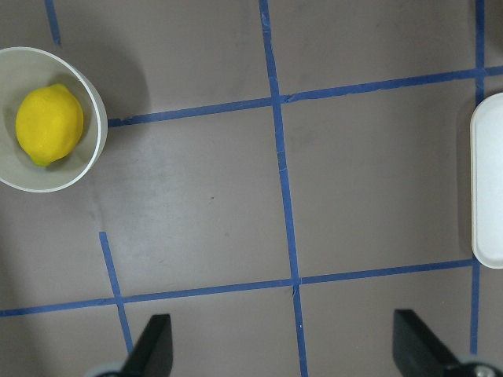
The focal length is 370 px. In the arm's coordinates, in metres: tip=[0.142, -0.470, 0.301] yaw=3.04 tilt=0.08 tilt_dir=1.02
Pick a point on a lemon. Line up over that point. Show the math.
Lemon: at (49, 119)
Going straight down, the gripper lands at: (270, 191)
Gap right in the image ~ -0.233 m
Gap up in the image ~ 0.095 m
Image right, in the arm's axes = (cos(yaw), sin(yaw)) = (cos(3.04), sin(3.04)) = (-0.995, 0.101)
Image up, in the arm's axes = (-sin(yaw), cos(yaw)) = (-0.101, -0.995)
Move = gap right * image right + gap up * image up = -0.233 * (-0.995, 0.101) + 0.095 * (-0.101, -0.995) = (0.222, -0.118) m
Goal = tip + move = (0.142, -0.470) + (0.222, -0.118) = (0.364, -0.588) m
Length of the move = sqrt(0.222**2 + (-0.118)**2) = 0.251 m
Lined up before moving (within 0.02 m)? 0.251 >= 0.02, so no
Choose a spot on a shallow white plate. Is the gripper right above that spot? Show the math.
Shallow white plate: at (486, 125)
Going straight down, the gripper lands at: (270, 191)
Gap right in the image ~ 0.256 m
Gap up in the image ~ 0.075 m
Image right, in the arm's axes = (cos(yaw), sin(yaw)) = (cos(3.04), sin(3.04)) = (-0.995, 0.101)
Image up, in the arm's axes = (-sin(yaw), cos(yaw)) = (-0.101, -0.995)
Move = gap right * image right + gap up * image up = 0.256 * (-0.995, 0.101) + 0.075 * (-0.101, -0.995) = (-0.262, -0.049) m
Goal = tip + move = (0.142, -0.470) + (-0.262, -0.049) = (-0.120, -0.519) m
Length of the move = sqrt((-0.262)**2 + (-0.049)**2) = 0.267 m
Lined up (within 0.02 m)? 0.267 >= 0.02, so no
